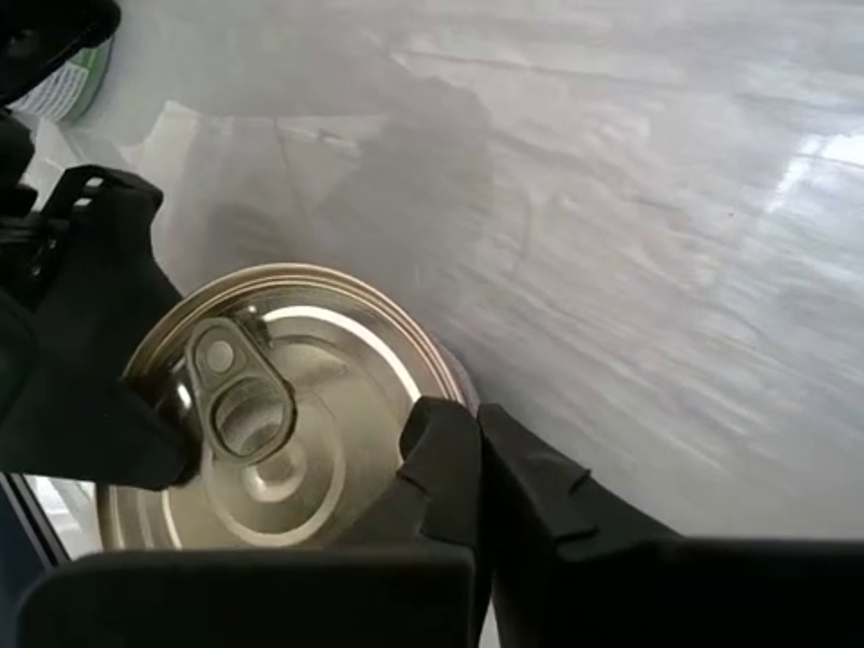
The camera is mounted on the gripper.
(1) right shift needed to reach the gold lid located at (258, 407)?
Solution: no
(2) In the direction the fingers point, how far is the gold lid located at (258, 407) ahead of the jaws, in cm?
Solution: 2.1cm
